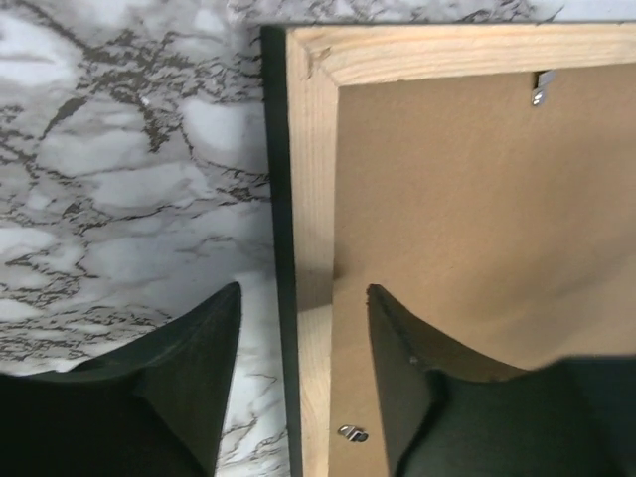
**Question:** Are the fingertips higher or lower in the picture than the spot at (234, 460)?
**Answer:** Higher.

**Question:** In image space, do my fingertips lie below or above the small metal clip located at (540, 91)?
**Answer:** Below.

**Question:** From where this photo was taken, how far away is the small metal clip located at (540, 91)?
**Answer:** Around 0.160 metres.

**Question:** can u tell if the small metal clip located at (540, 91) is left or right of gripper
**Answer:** Right!

